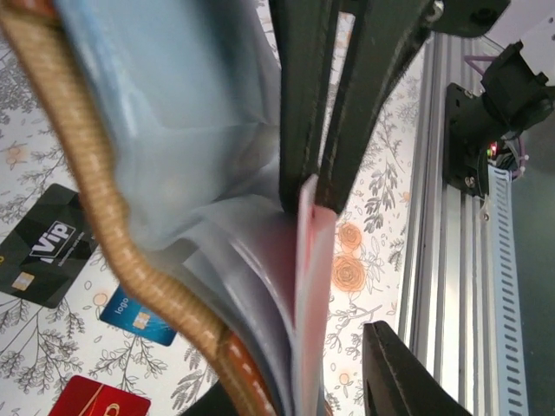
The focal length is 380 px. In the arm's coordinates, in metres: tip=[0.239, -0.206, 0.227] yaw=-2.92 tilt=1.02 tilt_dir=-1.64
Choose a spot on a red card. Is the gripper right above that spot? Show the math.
Red card: at (89, 398)
Spot straight below the gripper: (204, 392)
Gap right in the picture ≈ -0.073 m
Gap up in the picture ≈ -0.005 m
Picture right, in the arm's axes = (cos(yaw), sin(yaw)) = (cos(-2.92), sin(-2.92)) = (-0.976, -0.220)
Picture up, in the arm's axes = (-sin(yaw), cos(yaw)) = (0.220, -0.976)
Move = gap right * picture right + gap up * picture up = -0.073 * (-0.976, -0.220) + (-0.005) * (0.220, -0.976) = (0.070, 0.021) m
Target = tip + move = (0.239, -0.206) + (0.070, 0.021) = (0.309, -0.185) m
Length of the move = sqrt(0.070^2 + 0.021^2) = 0.073 m
Lined up (within 0.02 m)? 0.073 >= 0.02, so no
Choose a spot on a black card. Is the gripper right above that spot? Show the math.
Black card: at (33, 266)
Spot straight below the gripper: (204, 392)
Gap right in the picture ≈ -0.130 m
Gap up in the picture ≈ 0.077 m
Picture right, in the arm's axes = (cos(yaw), sin(yaw)) = (cos(-2.92), sin(-2.92)) = (-0.976, -0.220)
Picture up, in the arm's axes = (-sin(yaw), cos(yaw)) = (0.220, -0.976)
Move = gap right * picture right + gap up * picture up = -0.130 * (-0.976, -0.220) + 0.077 * (0.220, -0.976) = (0.144, -0.047) m
Target = tip + move = (0.239, -0.206) + (0.144, -0.047) = (0.383, -0.253) m
Length of the move = sqrt(0.144^2 + (-0.047)^2) = 0.151 m
Lined up (within 0.02 m)? 0.151 >= 0.02, so no
